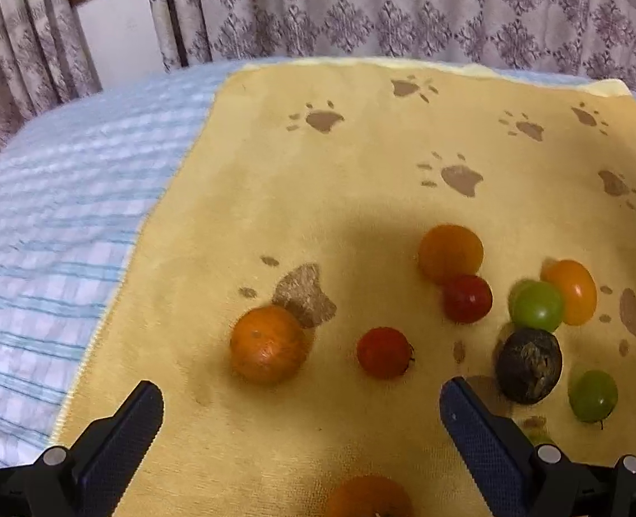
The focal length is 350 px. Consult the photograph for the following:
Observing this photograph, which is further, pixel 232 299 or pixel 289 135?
pixel 289 135

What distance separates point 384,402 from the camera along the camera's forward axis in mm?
159

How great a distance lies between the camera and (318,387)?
0.545 ft

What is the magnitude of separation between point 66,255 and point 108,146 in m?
0.195

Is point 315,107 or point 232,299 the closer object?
point 232,299

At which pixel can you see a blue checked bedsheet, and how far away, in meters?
(24, 262), 0.241 meters

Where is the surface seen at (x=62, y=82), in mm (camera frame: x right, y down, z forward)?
(-672, -493, 647)

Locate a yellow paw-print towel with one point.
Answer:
[361,183]

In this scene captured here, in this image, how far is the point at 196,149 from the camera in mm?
328

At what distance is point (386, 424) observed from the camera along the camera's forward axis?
152mm

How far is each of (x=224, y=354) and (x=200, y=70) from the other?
0.506 metres

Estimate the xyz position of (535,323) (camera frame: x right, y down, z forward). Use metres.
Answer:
(0.122, 0.034, 0.163)

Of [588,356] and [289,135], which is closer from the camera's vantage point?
[588,356]

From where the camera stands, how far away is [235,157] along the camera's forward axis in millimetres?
305

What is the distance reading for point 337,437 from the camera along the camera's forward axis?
0.489 ft

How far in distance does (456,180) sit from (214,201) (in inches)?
7.78

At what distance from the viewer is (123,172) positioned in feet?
1.071

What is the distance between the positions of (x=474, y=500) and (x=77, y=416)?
0.730 ft

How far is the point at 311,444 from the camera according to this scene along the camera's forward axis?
14.7cm
